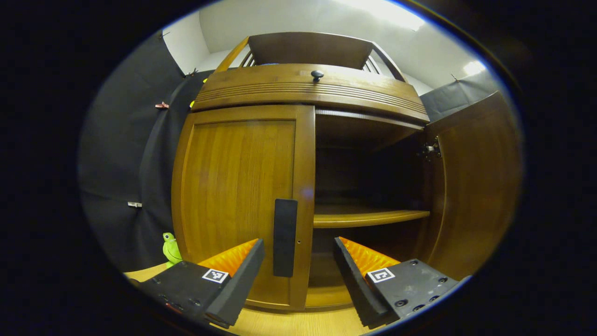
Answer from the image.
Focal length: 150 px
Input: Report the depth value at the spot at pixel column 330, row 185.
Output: I'd estimate 58 centimetres.
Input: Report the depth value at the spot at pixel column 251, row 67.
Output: I'd estimate 28 centimetres.
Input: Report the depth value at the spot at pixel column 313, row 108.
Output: I'd estimate 25 centimetres.
